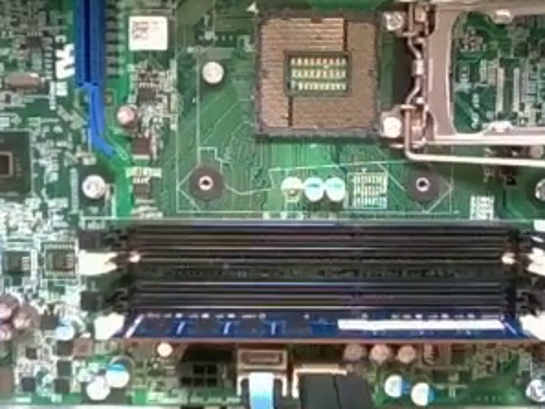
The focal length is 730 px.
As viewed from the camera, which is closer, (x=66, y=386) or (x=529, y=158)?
(x=529, y=158)

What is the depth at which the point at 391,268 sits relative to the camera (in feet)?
0.826

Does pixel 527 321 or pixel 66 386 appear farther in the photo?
pixel 66 386

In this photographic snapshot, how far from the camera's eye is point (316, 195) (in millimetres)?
247

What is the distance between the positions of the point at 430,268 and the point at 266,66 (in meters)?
0.089

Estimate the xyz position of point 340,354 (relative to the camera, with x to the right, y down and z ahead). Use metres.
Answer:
(0.024, 0.052, 0.252)

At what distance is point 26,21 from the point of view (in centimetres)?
24.8

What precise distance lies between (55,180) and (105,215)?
0.069 feet

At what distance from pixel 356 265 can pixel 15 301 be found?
121 mm

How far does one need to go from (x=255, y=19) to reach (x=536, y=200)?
0.116 metres

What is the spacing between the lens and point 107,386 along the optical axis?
0.858 ft

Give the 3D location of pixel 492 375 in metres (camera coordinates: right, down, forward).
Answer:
(0.079, 0.062, 0.260)

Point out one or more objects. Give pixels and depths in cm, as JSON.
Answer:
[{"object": "ram", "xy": [316, 323], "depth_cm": 24.3}]

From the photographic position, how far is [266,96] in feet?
0.814

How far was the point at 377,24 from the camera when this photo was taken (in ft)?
0.804

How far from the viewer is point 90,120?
0.236 meters

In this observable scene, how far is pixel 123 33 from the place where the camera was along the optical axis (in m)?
0.248
